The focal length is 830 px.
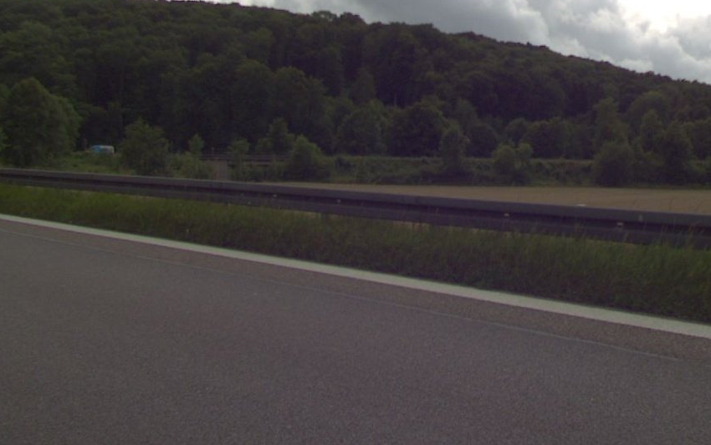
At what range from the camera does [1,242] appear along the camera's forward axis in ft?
40.5

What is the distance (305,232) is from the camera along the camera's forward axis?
33.0ft

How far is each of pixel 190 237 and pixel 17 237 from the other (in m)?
2.90

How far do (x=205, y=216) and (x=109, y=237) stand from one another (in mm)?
1780

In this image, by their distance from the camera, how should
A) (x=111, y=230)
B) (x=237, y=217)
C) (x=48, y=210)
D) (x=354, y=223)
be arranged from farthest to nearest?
(x=48, y=210)
(x=111, y=230)
(x=237, y=217)
(x=354, y=223)

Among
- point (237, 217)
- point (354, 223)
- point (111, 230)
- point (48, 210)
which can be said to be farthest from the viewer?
point (48, 210)

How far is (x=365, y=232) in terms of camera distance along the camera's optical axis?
31.7 feet

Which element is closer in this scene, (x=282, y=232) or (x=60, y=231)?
(x=282, y=232)

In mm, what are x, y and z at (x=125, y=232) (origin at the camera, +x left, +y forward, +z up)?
(3287, 12898, -105)

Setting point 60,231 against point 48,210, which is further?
point 48,210

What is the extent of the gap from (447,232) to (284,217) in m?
2.44

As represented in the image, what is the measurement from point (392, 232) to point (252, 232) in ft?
7.27

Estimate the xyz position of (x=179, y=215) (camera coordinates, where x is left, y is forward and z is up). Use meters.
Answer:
(2.40, 12.17, 0.13)

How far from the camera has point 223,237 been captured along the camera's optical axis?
11.2 m

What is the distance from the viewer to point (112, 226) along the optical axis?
13.4m

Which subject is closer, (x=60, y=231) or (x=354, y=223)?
(x=354, y=223)

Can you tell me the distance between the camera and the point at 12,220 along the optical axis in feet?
51.2

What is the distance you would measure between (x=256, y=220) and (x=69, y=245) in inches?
116

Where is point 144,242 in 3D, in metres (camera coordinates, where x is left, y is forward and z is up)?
(2.82, 11.98, -0.22)

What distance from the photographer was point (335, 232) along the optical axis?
32.0 ft

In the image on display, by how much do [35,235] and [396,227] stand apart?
6289 mm

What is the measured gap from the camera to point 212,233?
11391mm

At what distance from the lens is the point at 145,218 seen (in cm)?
1277
